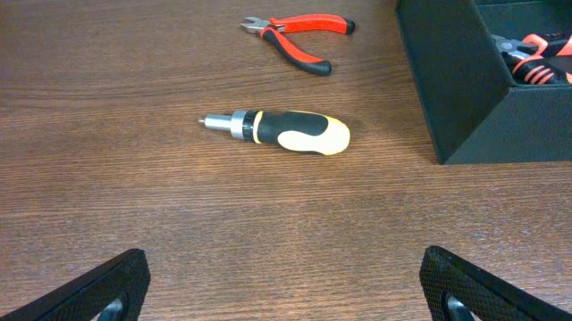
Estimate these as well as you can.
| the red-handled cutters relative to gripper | 21 mm right, 68 mm up, 241 mm forward |
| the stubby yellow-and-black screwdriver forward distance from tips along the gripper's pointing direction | 118 mm |
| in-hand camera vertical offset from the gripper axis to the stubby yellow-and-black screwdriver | 2 mm up |
